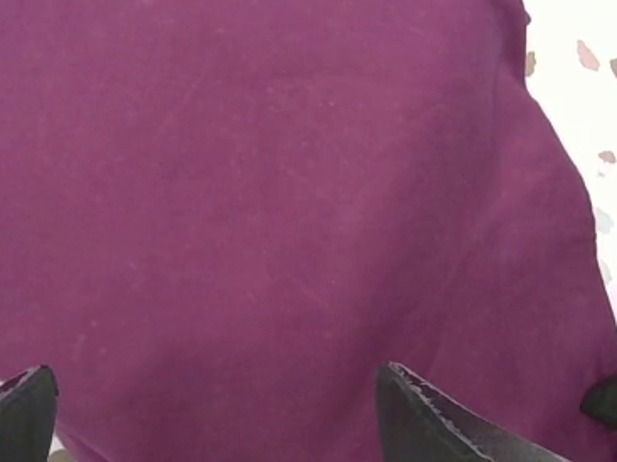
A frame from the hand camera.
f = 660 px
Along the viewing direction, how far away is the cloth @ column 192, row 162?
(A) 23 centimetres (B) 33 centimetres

(A)

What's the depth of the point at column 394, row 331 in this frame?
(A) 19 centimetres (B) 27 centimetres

(B)

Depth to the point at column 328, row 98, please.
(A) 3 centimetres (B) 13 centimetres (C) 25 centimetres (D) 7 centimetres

(C)

